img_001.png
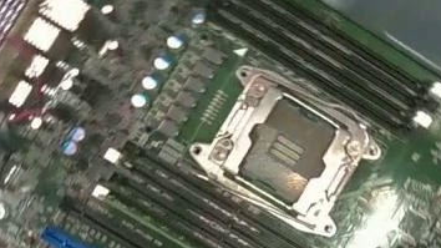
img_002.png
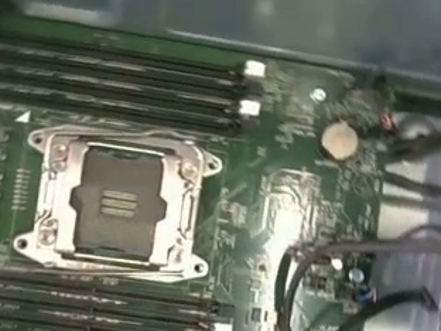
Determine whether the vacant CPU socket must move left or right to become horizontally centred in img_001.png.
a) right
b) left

b) left

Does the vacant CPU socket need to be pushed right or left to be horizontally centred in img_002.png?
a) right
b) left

a) right

